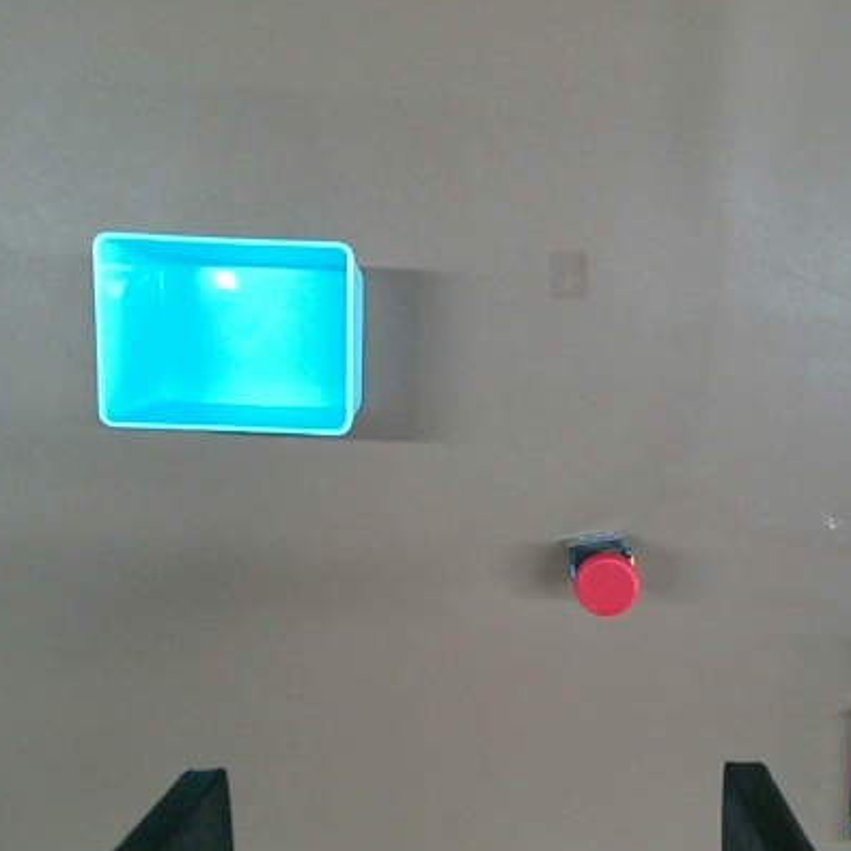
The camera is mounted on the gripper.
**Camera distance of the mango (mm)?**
I can't answer that: there isn't a mango in the photo.

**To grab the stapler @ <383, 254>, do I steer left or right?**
I don't see a stapler.

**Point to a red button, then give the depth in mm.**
<608, 578>, 491 mm

